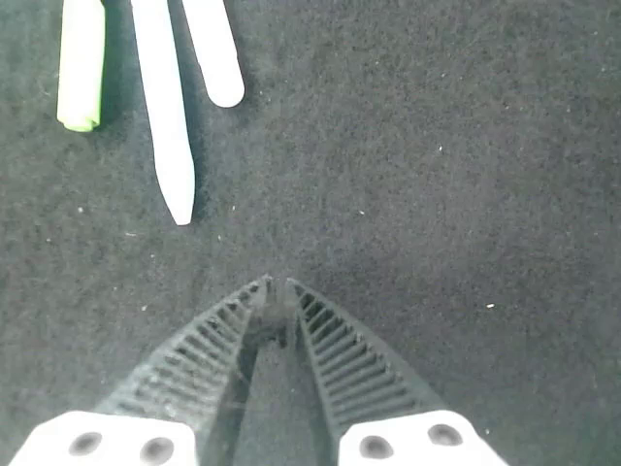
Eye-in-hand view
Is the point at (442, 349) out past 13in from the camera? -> no
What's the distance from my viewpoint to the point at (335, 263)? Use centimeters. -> 13.7cm
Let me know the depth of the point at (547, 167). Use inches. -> 5.3in
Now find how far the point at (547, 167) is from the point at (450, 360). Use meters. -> 0.066m
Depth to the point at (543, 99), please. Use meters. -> 0.136m
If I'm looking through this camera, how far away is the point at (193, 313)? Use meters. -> 0.138m
